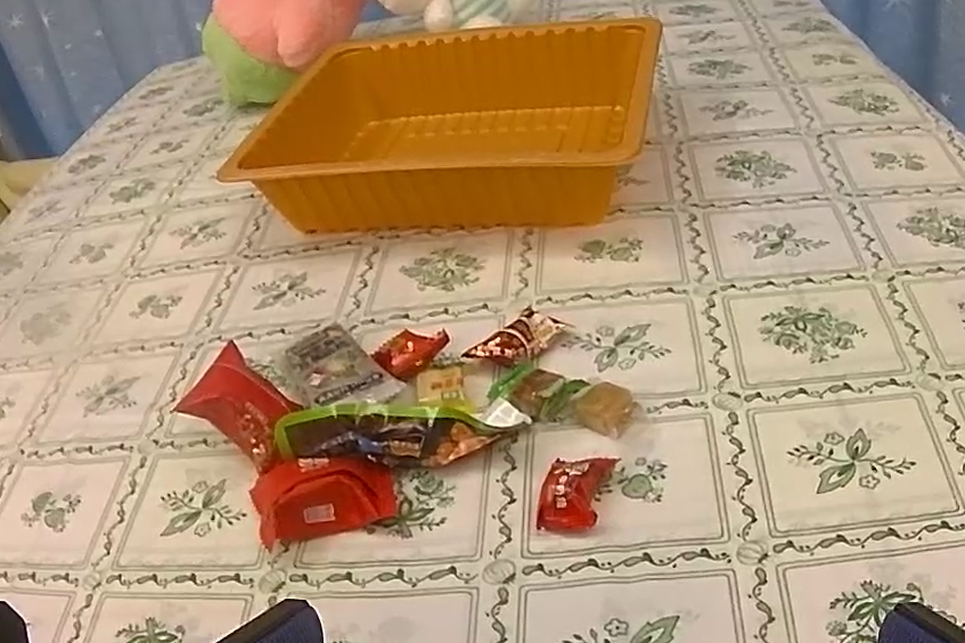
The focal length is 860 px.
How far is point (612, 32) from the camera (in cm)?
58.7
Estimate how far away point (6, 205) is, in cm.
121.2
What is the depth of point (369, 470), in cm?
36.8
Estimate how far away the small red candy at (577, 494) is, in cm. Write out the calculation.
True size ~ 2.9 cm
Edge pixels: (577, 460), (577, 530)
Size in the image = 530 - 460 = 70 px
Depth = focal length * true size / size in the image = 860 * 2.9 / 70 = 35.6 cm
